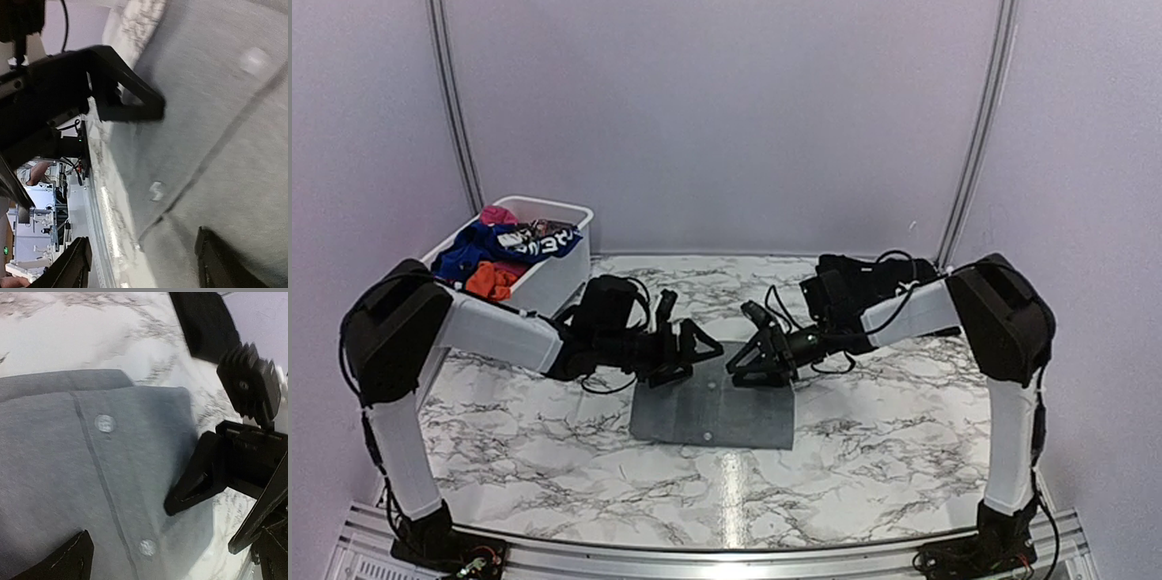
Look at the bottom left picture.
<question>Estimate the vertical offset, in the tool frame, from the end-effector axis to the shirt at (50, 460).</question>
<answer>Looks like 35 mm up.</answer>
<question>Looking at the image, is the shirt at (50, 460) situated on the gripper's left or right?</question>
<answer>Left, I think.</answer>
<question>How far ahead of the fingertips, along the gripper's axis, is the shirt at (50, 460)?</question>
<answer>23 mm from the fingertips.</answer>
